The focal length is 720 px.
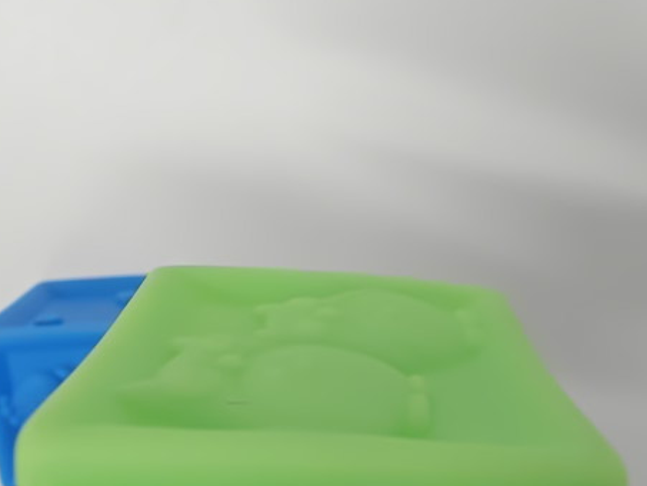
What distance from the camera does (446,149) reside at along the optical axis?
0.250 metres

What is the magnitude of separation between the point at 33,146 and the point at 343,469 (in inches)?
8.61

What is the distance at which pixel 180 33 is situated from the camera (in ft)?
0.799

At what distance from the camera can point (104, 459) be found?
0.068 meters

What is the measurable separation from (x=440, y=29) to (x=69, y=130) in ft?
0.426

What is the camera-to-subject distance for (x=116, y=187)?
0.842 feet

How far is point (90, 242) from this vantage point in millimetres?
262

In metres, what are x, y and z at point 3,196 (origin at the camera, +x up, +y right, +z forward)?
(0.016, -0.112, 0.259)

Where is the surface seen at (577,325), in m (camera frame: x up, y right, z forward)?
(-0.030, 0.093, 0.264)

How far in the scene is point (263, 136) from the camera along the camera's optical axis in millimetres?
251

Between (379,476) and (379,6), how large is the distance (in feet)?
0.650

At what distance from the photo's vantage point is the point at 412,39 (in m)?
0.242

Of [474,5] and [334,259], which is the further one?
[334,259]

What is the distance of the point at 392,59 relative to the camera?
243 mm

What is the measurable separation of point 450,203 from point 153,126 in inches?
4.17

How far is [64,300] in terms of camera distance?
0.816ft

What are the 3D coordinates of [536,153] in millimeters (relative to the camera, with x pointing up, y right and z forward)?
(31, 73, 250)

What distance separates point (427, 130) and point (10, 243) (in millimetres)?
153

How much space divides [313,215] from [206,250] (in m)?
0.041
